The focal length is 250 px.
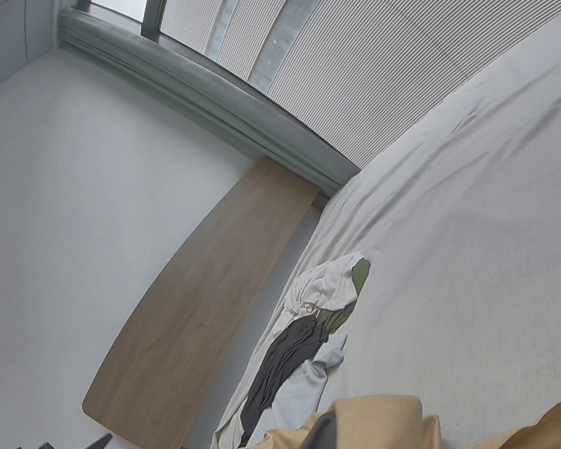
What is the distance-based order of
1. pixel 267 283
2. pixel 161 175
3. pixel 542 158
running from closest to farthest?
pixel 542 158, pixel 267 283, pixel 161 175

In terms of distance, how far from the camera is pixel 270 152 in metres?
1.456

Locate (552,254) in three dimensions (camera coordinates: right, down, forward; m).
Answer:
(0.250, 0.012, 0.146)

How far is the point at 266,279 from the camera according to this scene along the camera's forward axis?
45.72 inches

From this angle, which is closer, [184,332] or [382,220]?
[382,220]

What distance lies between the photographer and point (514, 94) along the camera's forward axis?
36.7 cm

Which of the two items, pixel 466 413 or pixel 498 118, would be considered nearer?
pixel 466 413

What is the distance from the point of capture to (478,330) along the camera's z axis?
179 mm

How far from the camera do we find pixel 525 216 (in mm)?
201

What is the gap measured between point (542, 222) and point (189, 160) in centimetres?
149.9

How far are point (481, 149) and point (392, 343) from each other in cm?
38.6

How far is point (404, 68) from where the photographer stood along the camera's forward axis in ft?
3.129

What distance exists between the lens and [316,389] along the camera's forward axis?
0.365 m

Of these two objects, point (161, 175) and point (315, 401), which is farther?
point (161, 175)

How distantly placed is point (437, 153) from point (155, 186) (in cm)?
123.2

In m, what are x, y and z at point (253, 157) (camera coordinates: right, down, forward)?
(-0.169, -0.403, 1.564)

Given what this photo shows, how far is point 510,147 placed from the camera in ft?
0.959

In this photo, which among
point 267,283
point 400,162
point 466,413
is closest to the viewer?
point 466,413

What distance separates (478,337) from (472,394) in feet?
0.193

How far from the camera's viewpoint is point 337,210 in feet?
3.664

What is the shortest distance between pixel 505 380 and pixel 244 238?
113.0cm

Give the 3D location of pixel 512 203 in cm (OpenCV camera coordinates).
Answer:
(28.3, -4.4, 23.2)

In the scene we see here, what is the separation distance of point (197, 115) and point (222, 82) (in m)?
0.298
